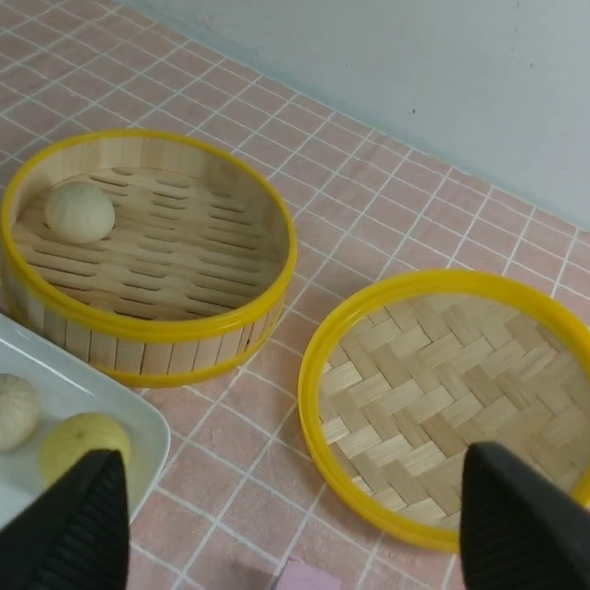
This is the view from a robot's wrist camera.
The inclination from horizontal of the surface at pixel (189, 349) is 90 degrees.
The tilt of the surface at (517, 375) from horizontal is 29 degrees.
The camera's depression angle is 45 degrees.
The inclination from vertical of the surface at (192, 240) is 88 degrees.
